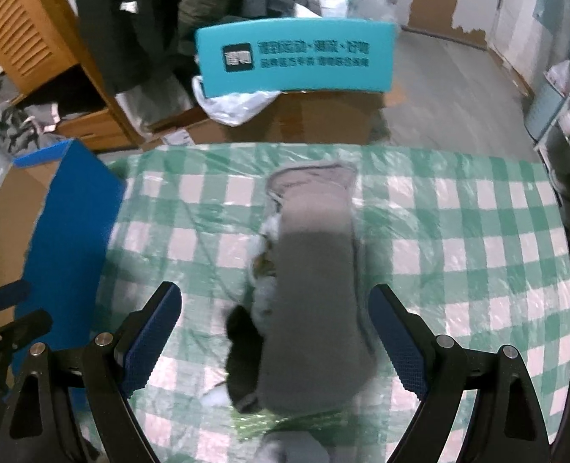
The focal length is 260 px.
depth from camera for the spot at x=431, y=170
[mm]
261 millimetres
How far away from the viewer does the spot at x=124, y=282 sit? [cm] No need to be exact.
24 centimetres
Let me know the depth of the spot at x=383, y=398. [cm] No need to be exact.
20 centimetres
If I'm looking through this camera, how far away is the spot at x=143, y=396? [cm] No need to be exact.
20 centimetres
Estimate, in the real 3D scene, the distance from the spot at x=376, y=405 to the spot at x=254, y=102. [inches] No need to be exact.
19 inches
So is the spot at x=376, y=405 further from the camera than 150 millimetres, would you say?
yep
